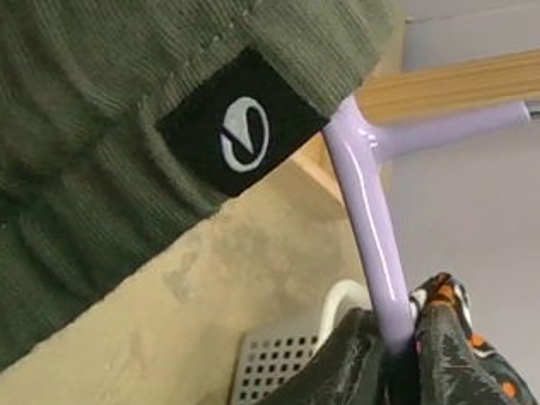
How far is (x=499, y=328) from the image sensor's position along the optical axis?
83.5cm

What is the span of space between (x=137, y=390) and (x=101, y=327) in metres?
0.06

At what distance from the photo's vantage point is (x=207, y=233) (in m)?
0.62

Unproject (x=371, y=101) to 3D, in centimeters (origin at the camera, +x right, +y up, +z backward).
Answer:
(10.5, 10.3, -74.8)

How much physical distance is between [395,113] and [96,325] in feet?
1.18

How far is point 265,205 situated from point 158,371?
0.621 ft

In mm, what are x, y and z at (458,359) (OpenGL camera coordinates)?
(28, -23, -105)

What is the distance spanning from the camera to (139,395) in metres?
0.55

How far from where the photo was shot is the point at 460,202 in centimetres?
91.4

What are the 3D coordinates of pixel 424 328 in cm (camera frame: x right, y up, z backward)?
(2.6, -2.2, -12.3)

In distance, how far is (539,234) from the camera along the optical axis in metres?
0.84

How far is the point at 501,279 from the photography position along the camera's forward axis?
0.85m

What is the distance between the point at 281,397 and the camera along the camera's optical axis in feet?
0.32

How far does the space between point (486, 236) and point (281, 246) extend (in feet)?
1.01

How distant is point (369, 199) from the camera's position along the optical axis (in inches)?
4.69

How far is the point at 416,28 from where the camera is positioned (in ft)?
3.38
